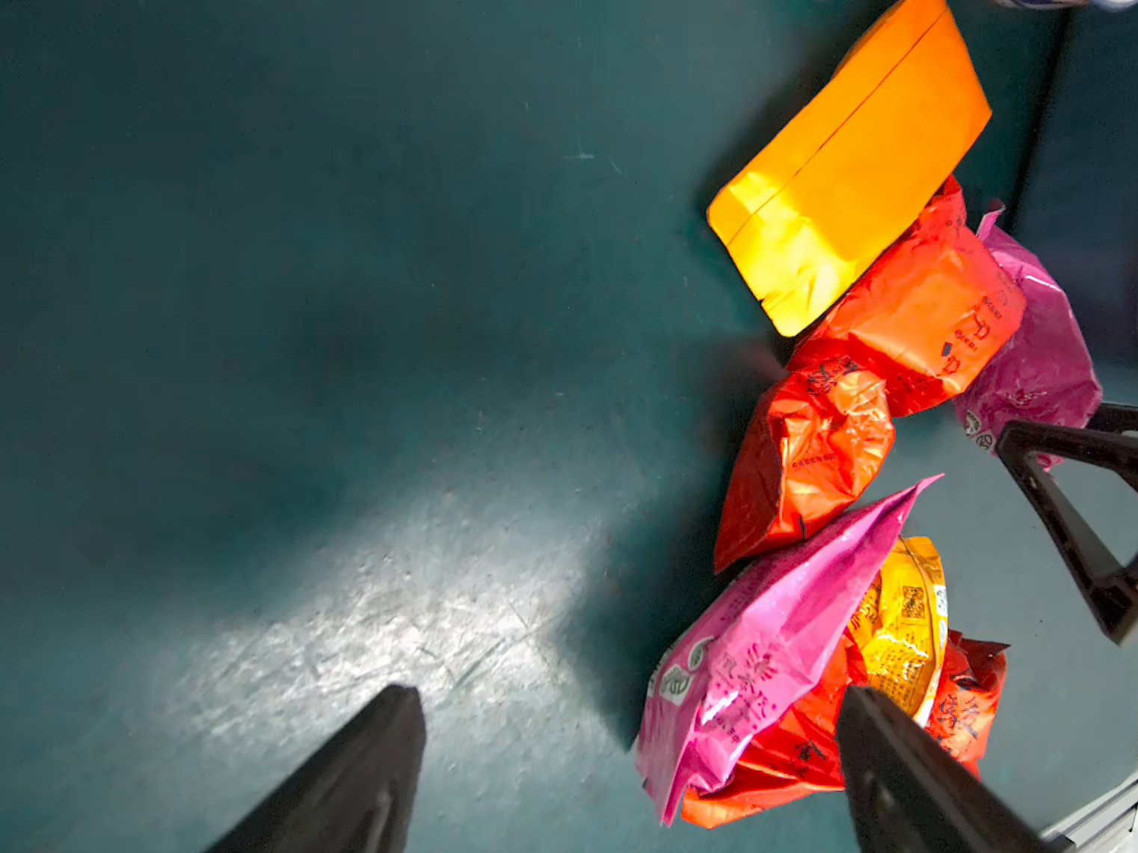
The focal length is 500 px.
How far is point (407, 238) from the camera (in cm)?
12.7
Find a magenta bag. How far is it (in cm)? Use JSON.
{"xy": [1036, 381], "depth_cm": 21.4}
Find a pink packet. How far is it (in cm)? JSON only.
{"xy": [747, 661], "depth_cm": 15.0}
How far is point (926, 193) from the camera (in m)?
0.177
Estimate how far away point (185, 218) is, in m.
0.106
